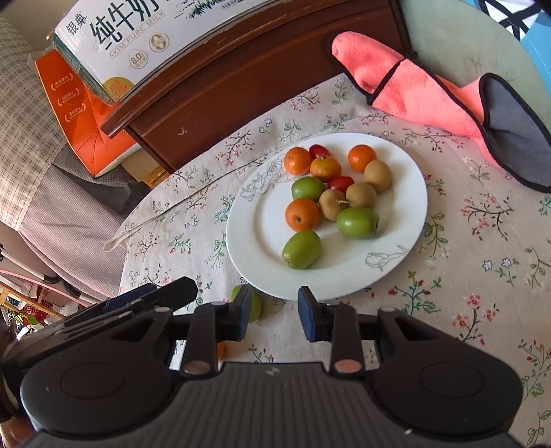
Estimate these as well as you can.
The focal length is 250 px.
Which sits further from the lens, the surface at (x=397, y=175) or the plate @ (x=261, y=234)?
the plate @ (x=261, y=234)
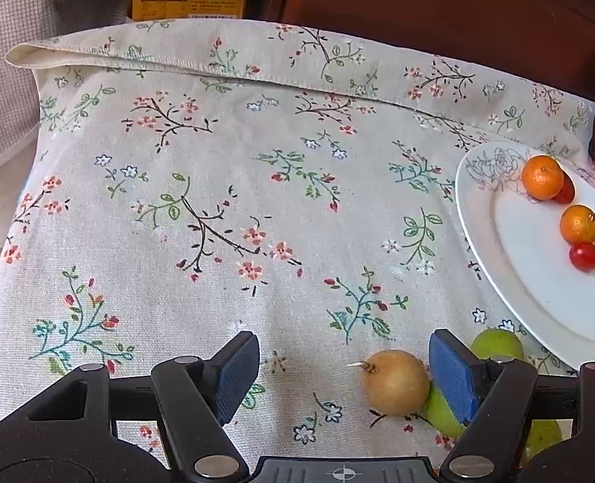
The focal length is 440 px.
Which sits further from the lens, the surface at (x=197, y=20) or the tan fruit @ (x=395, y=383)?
the surface at (x=197, y=20)
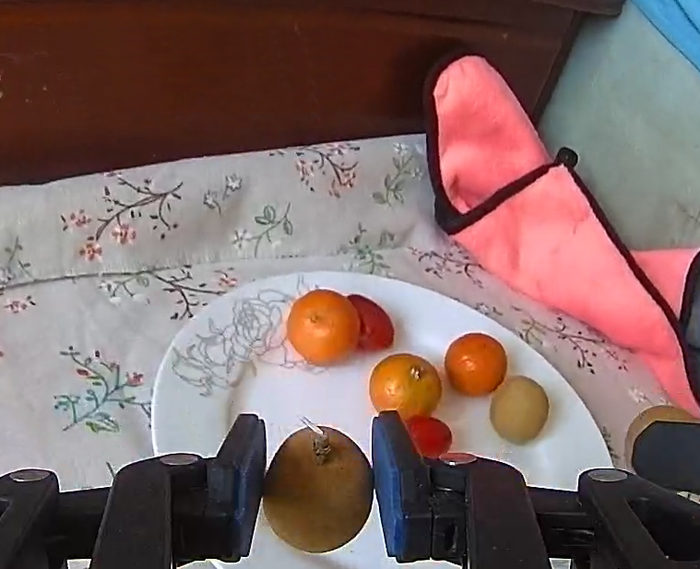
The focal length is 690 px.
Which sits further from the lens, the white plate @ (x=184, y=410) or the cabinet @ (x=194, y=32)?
the cabinet
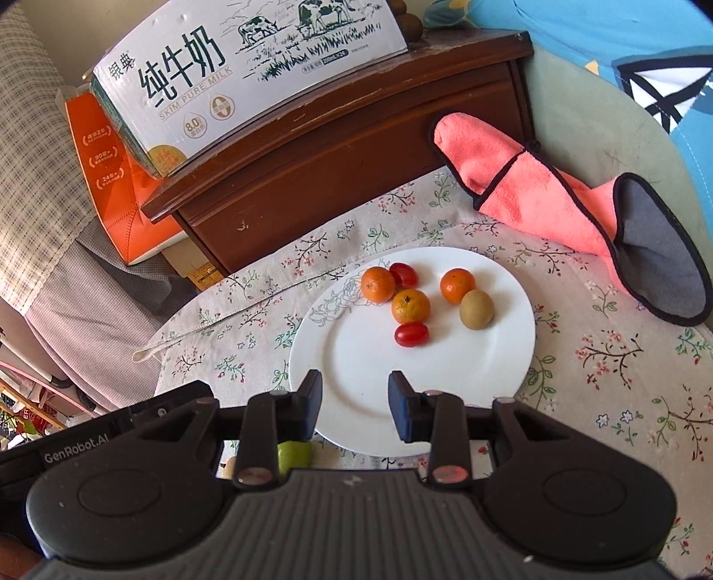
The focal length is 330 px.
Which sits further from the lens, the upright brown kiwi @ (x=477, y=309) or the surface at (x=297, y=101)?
the surface at (x=297, y=101)
